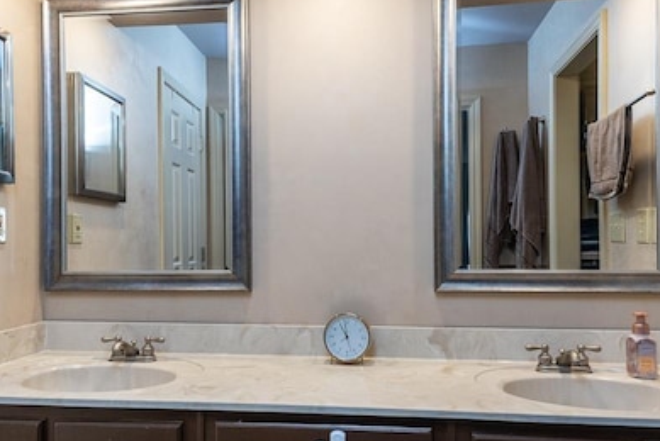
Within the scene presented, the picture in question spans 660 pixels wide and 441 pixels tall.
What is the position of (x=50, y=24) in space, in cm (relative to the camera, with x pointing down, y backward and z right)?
(-68, -197, -98)

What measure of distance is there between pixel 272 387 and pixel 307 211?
0.63 m

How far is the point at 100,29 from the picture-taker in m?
1.97

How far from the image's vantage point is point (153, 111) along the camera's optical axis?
6.30ft

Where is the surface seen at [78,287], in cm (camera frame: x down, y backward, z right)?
(23, -192, -87)

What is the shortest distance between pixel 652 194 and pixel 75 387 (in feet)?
6.16

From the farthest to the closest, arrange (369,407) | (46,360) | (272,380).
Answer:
1. (46,360)
2. (272,380)
3. (369,407)

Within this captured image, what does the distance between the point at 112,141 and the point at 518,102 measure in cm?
136

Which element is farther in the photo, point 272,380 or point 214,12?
point 214,12

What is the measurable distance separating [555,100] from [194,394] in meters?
1.36

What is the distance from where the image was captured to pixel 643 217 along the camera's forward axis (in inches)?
67.3

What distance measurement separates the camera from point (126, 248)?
192 centimetres

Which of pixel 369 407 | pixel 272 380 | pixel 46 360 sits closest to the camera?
pixel 369 407

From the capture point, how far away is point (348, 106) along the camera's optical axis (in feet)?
6.10

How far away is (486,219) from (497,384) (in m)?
0.52

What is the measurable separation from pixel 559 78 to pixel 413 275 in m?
0.75

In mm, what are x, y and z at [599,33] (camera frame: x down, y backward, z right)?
(-575, -1751, 829)

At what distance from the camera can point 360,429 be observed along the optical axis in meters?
1.29

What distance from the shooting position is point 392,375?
1581mm

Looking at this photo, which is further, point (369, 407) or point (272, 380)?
point (272, 380)

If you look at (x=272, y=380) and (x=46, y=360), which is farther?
(x=46, y=360)

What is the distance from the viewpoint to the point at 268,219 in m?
1.87

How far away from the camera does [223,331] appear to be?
1865mm
